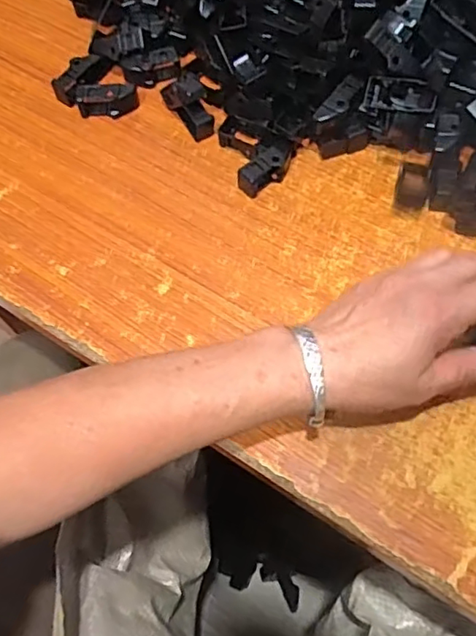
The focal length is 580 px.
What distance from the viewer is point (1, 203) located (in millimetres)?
457

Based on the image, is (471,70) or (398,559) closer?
(398,559)

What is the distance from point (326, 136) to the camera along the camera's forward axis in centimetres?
45.3

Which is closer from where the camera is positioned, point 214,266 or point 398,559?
point 398,559

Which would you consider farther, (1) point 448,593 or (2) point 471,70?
(2) point 471,70

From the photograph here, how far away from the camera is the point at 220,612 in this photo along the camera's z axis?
73.0 centimetres

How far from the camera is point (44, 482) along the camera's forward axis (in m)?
0.29

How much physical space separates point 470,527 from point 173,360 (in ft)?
0.67

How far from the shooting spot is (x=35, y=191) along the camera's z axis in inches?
17.98

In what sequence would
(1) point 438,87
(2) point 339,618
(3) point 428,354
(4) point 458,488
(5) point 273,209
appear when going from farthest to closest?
1. (2) point 339,618
2. (5) point 273,209
3. (1) point 438,87
4. (4) point 458,488
5. (3) point 428,354

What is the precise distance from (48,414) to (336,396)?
157 millimetres

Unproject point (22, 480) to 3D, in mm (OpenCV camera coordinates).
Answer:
(-106, 80, 281)

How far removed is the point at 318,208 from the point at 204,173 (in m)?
0.10

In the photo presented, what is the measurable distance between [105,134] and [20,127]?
2.92 inches

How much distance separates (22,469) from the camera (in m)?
0.28

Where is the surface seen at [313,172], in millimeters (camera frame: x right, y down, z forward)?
(61, -117, 462)

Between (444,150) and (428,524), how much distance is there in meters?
0.26

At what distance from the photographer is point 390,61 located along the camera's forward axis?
1.334 feet

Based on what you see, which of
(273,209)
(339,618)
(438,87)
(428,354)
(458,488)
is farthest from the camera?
(339,618)

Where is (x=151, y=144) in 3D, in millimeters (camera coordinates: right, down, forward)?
(-73, -146, 479)

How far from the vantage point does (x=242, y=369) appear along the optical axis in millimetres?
326

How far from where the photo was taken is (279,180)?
458 millimetres

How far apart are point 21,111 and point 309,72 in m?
0.25
